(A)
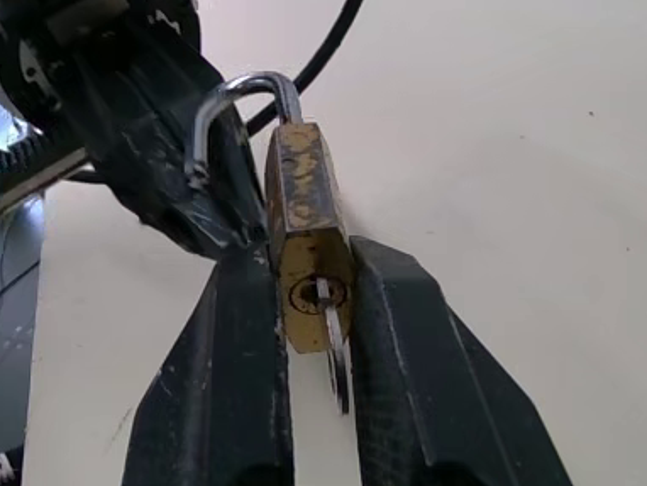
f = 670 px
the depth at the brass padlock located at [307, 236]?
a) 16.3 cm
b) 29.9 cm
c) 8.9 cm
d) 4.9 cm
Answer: c)
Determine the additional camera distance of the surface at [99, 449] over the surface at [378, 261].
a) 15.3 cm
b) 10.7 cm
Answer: a)
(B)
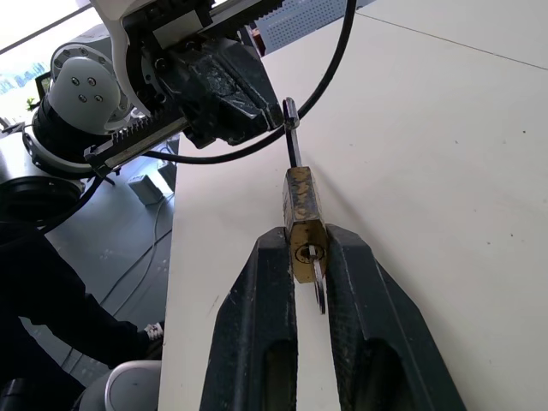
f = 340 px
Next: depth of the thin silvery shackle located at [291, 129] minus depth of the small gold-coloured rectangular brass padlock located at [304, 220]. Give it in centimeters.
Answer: 2.8 cm.
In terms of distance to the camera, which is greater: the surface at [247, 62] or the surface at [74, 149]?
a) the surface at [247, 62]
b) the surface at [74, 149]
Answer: b)
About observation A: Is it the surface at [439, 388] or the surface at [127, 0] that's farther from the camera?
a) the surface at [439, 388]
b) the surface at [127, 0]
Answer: b)
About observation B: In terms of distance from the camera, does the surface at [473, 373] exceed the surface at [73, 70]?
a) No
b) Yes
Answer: a)
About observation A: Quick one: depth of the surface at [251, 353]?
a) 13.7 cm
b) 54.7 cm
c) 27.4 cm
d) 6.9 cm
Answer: d)
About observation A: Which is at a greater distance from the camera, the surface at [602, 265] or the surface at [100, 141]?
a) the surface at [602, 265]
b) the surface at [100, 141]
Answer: a)
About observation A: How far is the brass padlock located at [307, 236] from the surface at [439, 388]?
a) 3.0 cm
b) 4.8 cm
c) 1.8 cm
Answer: a)
